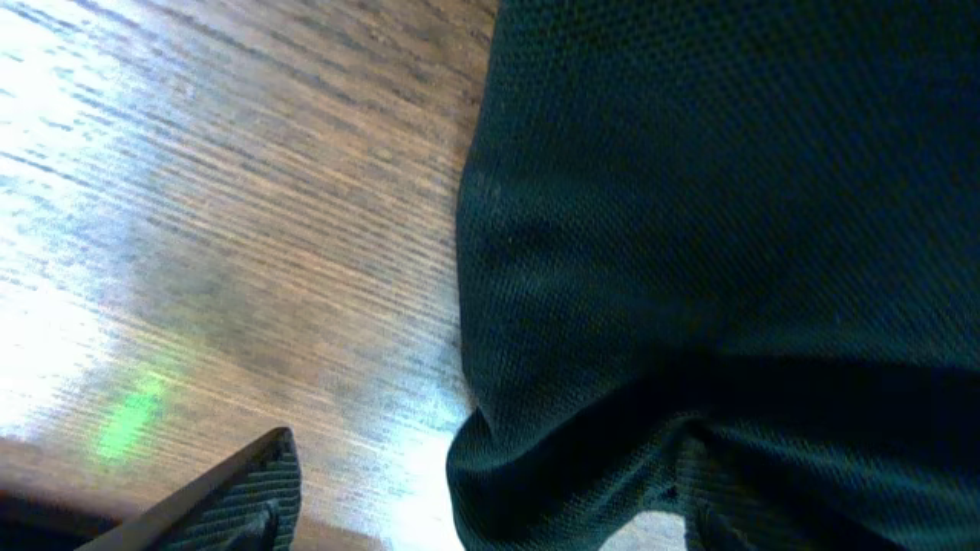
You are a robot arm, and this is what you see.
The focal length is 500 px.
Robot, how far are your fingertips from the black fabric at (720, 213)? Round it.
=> 6 cm.
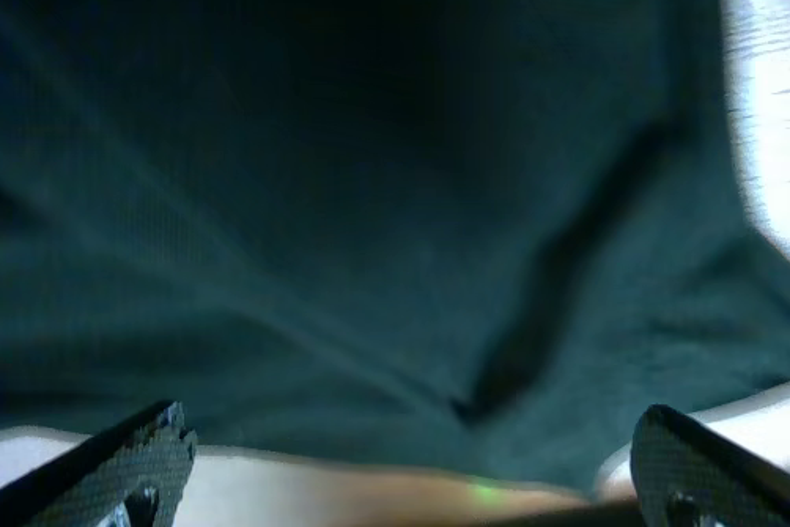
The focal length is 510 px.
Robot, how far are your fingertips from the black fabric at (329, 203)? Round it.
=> 5 cm.
